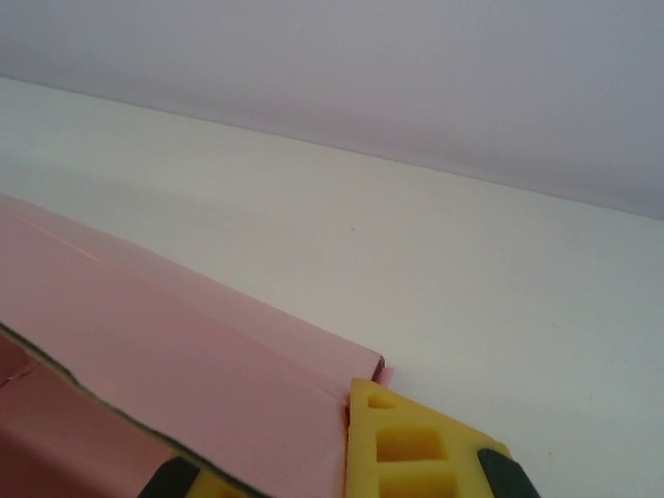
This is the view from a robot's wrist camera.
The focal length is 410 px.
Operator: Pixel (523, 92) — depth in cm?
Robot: 45.6
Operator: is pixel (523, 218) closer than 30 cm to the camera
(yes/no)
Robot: no
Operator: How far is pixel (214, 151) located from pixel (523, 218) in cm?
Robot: 32.1
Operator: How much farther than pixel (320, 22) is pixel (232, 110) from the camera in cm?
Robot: 8.0
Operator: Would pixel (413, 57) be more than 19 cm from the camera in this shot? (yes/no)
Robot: yes
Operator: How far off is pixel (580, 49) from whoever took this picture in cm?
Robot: 42.1
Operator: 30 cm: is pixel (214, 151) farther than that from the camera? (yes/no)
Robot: yes
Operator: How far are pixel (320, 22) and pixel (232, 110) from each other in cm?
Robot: 16.1
